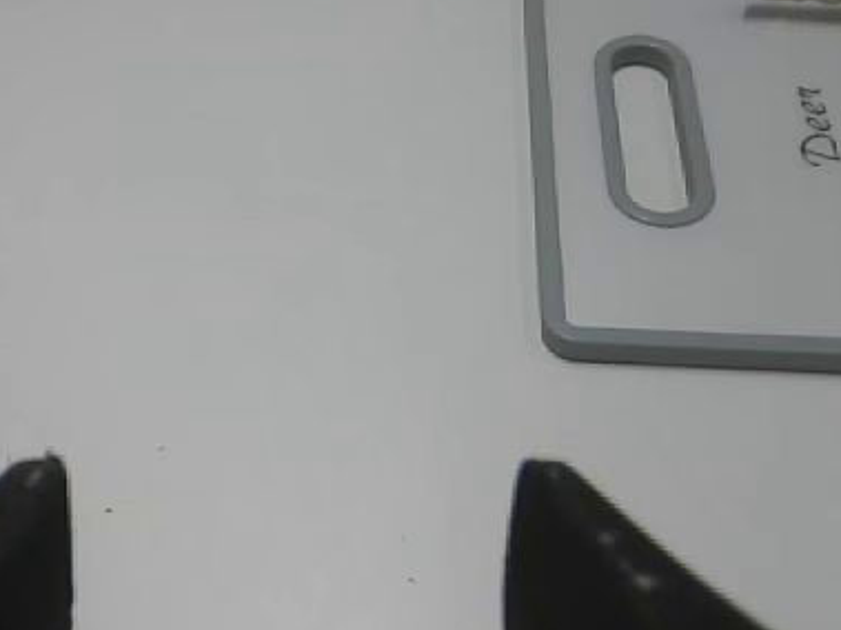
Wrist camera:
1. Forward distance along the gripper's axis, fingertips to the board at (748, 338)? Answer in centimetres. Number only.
25.0
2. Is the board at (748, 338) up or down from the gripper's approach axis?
down
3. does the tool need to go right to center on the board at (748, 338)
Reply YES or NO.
YES.
